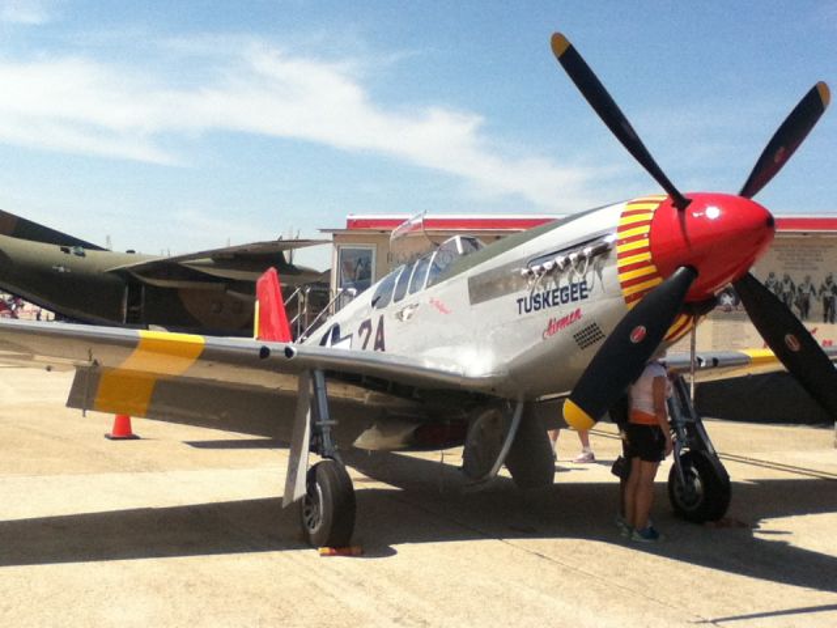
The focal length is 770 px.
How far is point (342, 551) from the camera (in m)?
4.90
